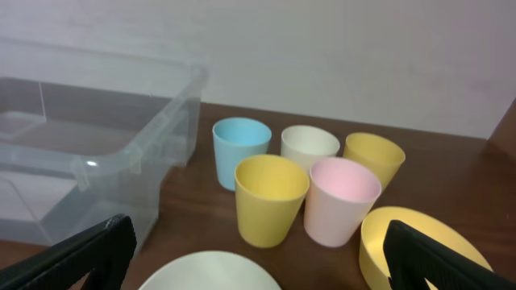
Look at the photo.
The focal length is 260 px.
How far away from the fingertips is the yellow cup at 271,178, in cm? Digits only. 20
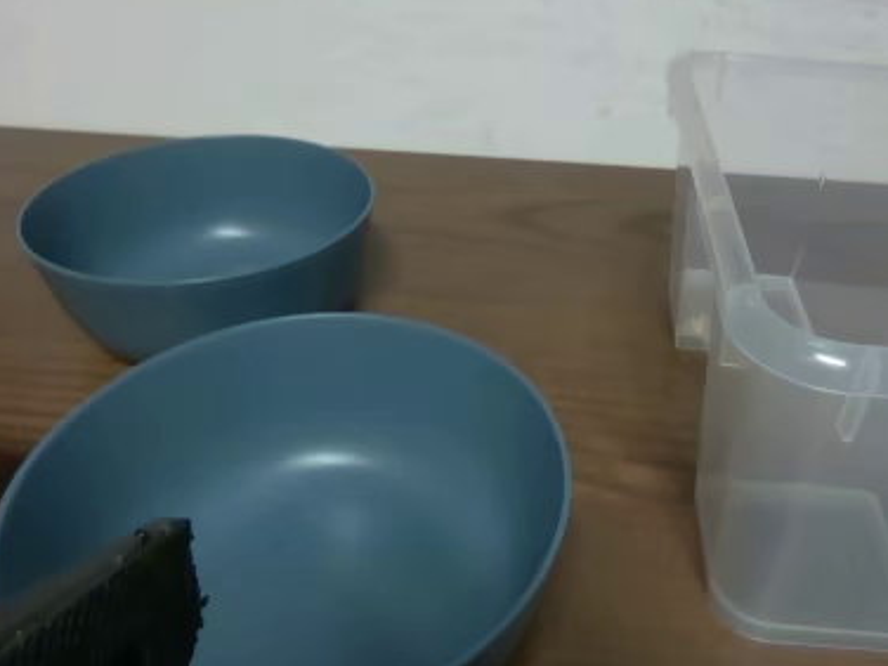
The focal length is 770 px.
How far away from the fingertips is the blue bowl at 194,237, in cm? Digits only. 43
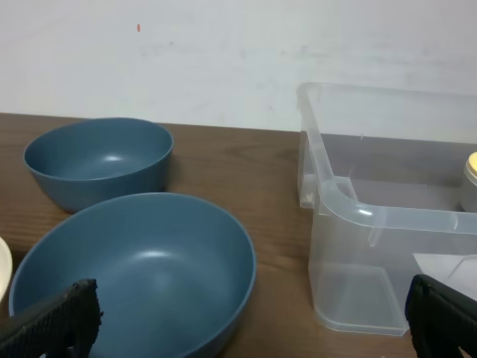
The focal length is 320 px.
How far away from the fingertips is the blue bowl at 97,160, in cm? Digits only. 43
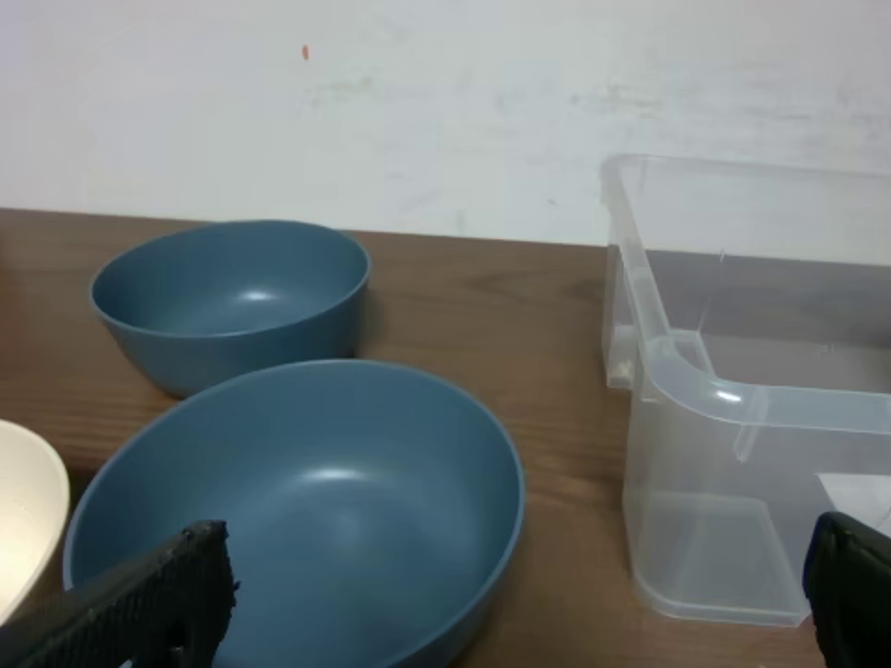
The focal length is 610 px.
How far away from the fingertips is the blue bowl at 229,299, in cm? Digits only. 43
